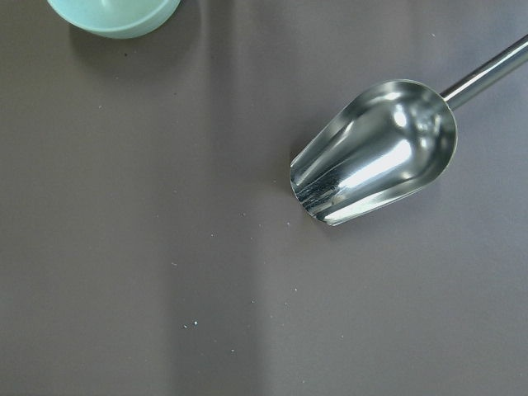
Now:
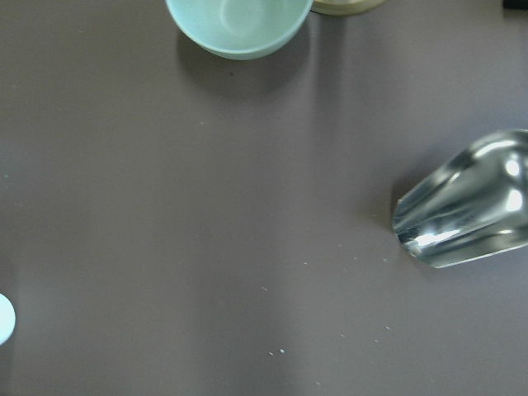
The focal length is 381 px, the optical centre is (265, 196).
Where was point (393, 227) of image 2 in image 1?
[293, 187]
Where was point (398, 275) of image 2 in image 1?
[302, 238]
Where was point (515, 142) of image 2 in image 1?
[401, 93]
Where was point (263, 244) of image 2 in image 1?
[170, 219]
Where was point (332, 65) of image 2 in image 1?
[223, 35]
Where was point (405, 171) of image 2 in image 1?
[301, 133]
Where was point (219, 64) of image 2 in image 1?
[113, 46]
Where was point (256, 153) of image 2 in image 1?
[156, 130]
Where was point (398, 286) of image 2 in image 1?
[303, 248]
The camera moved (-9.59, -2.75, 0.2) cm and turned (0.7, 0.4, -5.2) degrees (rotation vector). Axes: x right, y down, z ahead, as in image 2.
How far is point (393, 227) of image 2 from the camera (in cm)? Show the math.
Same point in image 1: (293, 187)
Lens distortion: small
Without the rotation = (293, 187) rotated by (-0.7, -0.4, 5.2) degrees = (291, 194)
Disparity in x = 291 - 393 = -102 px
Pixels from centre = 291 - 265 = 26 px
Depth = (focal length * move right - pixels from centre * move ahead) / disparity = (381 * (-9.59) - 26 * 0.2) / (-102) = (-3653.79 - 5.2) / (-102) = -3658.99 / (-102) = 35.9 cm
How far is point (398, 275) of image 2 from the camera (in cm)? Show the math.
Same point in image 1: (302, 238)
Lens distortion: small
Without the rotation = (302, 238) rotated by (-0.7, -0.4, 5.2) degrees = (295, 246)
Disparity in x = 295 - 398 = -103 px
Pixels from centre = 295 - 265 = 30 px
Depth = (focal length * move right - pixels from centre * move ahead) / disparity = (381 * (-9.59) - 30 * 0.2) / (-103) = (-3653.79 - 6) / (-103) = -3659.79 / (-103) = 35.5 cm
